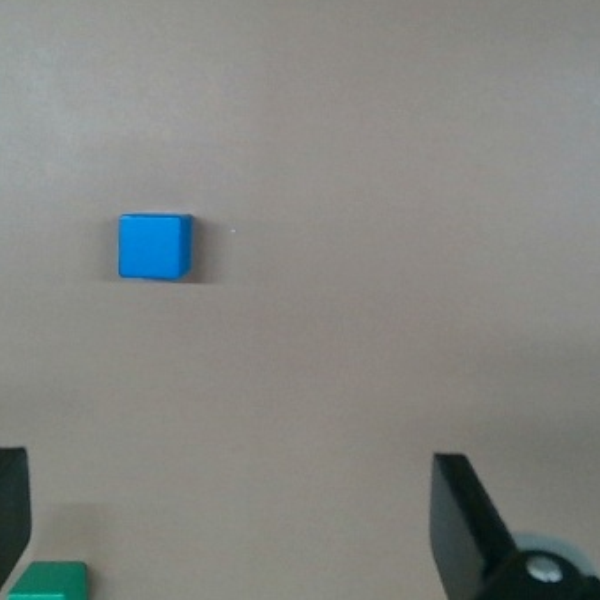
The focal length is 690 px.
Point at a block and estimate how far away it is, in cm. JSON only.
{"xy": [154, 243], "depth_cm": 53.6}
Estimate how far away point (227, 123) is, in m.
0.578
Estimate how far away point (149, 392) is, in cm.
59.1
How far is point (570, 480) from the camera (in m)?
0.578
